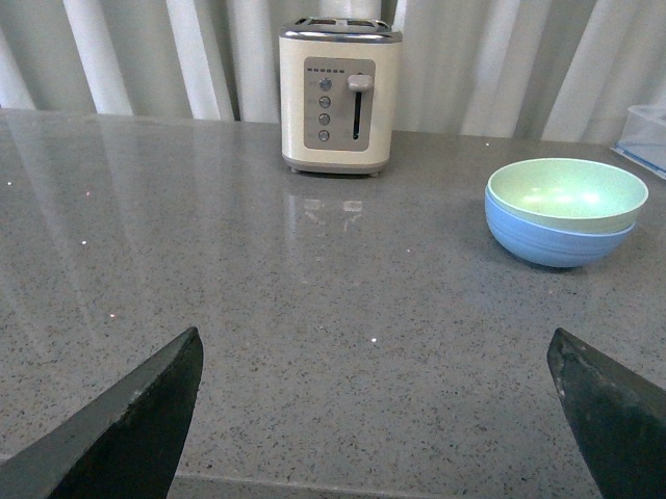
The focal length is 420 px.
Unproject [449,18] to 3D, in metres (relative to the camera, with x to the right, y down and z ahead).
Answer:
(0.194, -0.396, 0.686)

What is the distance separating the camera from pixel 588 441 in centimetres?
8.6

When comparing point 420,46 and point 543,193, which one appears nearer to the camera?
point 543,193

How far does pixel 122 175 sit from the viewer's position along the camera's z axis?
0.56 meters

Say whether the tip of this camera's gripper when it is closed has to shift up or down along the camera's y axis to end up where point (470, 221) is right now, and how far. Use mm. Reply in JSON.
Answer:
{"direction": "up", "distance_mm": 60}

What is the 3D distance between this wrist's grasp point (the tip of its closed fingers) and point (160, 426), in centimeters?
4.9

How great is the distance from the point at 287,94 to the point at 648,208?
48.4cm

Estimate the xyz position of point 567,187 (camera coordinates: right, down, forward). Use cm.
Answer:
(25.4, -7.3, 44.5)

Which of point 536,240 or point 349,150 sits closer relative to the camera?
point 536,240

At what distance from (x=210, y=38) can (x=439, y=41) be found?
39.7cm

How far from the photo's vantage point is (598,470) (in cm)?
8.4

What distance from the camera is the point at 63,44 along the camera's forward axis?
2.478 feet

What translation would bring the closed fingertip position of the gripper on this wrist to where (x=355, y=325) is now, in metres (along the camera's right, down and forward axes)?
(0.009, 0.034, 0.224)

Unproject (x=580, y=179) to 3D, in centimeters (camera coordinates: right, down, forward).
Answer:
(26.2, -8.1, 43.6)

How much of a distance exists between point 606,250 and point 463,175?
27.7 centimetres

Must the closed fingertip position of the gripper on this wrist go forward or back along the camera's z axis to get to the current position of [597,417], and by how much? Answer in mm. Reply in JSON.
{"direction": "back", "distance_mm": 18}

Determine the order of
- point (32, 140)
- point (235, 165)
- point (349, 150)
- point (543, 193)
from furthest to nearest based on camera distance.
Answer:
point (32, 140)
point (235, 165)
point (349, 150)
point (543, 193)

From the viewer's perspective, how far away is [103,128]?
73.8cm

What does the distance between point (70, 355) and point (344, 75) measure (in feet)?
1.33

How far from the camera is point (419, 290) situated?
0.37 metres

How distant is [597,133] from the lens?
0.76m

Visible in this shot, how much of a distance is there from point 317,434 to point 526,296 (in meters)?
0.23

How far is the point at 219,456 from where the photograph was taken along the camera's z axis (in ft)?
0.75

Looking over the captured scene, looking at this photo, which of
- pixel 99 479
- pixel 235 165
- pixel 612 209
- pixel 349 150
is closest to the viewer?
pixel 99 479

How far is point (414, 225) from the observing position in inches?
18.48

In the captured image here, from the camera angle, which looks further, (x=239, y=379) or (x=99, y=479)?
(x=239, y=379)

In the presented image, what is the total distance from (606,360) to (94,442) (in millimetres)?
97
